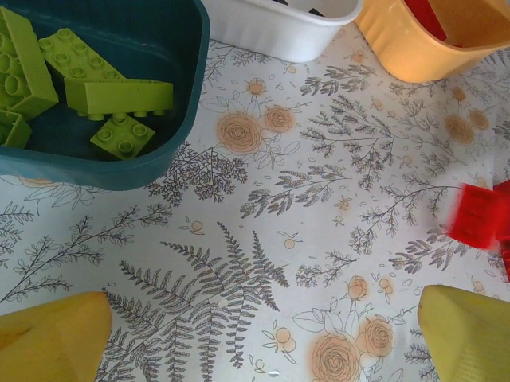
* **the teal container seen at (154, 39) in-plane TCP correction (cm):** left: 9.1 and up: 7.4
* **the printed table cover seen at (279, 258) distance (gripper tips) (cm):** 14.7
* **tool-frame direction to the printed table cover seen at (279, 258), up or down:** down
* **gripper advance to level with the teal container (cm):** 22.4
